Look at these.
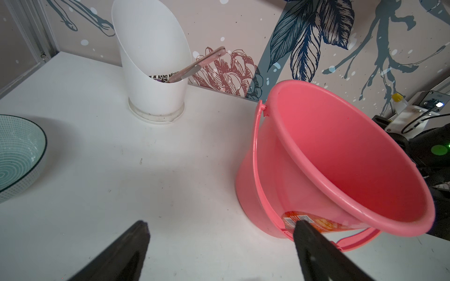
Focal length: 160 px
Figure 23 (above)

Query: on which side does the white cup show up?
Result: left
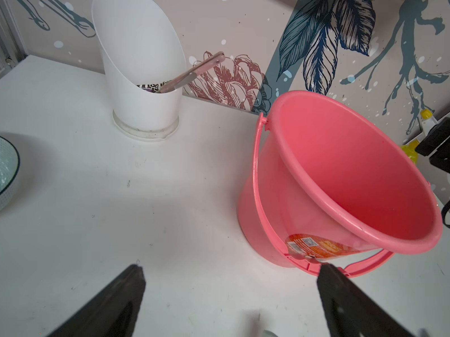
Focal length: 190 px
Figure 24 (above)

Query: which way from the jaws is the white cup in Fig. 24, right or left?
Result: left
